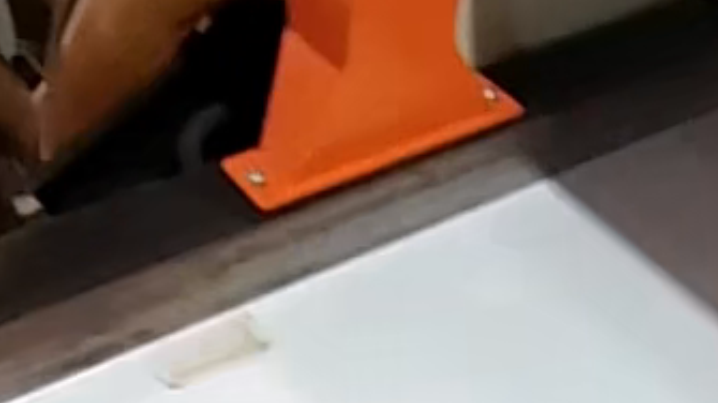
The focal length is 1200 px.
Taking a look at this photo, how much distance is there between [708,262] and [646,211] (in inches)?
2.20

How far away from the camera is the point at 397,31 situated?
649 millimetres

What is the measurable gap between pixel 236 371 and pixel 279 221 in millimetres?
85

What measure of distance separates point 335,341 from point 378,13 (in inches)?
7.04

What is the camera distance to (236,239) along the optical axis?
647mm

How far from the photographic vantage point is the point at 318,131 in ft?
2.179

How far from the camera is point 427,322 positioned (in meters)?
0.658

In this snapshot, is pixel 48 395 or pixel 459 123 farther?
pixel 459 123

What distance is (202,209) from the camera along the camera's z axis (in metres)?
0.662

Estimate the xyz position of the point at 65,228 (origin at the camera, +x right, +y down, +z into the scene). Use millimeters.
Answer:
(-157, 14, 637)

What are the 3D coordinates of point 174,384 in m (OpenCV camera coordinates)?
(-0.097, 0.097, 0.630)

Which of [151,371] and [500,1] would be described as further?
[500,1]

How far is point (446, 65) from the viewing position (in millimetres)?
688

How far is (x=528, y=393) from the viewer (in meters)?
0.642

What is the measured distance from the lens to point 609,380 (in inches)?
25.07

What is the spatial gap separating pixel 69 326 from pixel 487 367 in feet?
0.729

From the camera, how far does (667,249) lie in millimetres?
847

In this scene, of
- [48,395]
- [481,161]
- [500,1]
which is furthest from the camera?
[500,1]

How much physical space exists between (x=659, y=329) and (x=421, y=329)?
0.128 metres

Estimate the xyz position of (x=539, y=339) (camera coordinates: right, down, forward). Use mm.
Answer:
(97, 75, 651)

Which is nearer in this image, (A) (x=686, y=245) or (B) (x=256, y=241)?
(B) (x=256, y=241)

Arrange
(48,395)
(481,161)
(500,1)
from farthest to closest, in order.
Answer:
(500,1) → (481,161) → (48,395)
